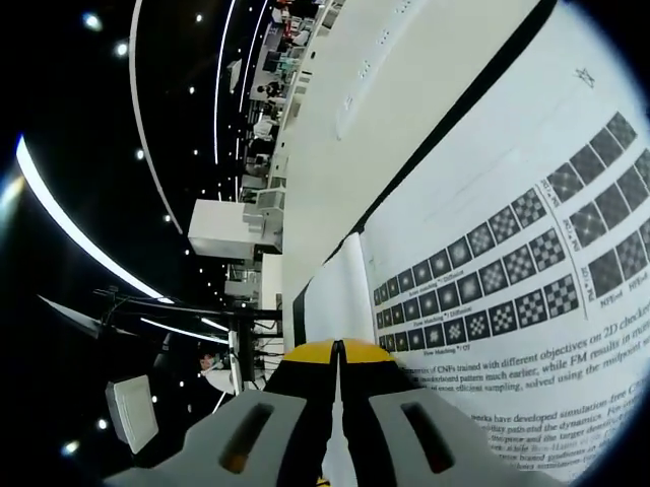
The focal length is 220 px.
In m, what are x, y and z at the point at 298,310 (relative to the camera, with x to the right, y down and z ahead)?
(-0.058, 0.103, 0.338)

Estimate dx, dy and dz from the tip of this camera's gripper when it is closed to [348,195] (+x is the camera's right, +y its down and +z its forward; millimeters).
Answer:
(9, -107, 55)

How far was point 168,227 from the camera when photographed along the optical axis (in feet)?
10.286

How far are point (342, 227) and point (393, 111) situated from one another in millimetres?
106

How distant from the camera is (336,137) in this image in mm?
227

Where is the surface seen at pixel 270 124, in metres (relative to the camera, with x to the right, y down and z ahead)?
(-1.366, -2.683, 3.943)

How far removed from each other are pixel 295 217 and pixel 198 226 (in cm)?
438.5

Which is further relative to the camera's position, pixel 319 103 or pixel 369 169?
pixel 319 103

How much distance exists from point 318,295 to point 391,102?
0.627ft

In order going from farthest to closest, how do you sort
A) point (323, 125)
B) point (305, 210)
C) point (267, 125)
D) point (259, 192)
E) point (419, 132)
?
point (267, 125) > point (259, 192) > point (305, 210) > point (323, 125) > point (419, 132)

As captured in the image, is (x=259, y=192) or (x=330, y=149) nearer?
(x=330, y=149)

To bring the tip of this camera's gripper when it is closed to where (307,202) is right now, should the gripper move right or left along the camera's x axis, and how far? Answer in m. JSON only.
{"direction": "left", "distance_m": 0.047}

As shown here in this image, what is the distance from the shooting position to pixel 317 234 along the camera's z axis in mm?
266

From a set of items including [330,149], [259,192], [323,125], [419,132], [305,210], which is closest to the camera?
[419,132]

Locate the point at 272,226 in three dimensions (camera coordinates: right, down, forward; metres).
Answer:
(-1.099, -0.386, 3.742)

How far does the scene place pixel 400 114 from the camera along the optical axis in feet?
0.361

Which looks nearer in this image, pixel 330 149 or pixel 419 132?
pixel 419 132

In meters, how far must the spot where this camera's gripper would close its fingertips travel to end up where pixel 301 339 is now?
0.203

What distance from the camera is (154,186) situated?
243.7 cm

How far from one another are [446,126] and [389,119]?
0.191 feet

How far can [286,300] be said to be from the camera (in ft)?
1.556

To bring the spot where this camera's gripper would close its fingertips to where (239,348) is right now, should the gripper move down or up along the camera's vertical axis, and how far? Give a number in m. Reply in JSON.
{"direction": "down", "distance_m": 0.179}

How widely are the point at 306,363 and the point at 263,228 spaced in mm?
3978

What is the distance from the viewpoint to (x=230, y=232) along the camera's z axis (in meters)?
3.920

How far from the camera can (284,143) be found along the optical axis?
2.220 meters

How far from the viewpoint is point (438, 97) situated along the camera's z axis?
0.078m
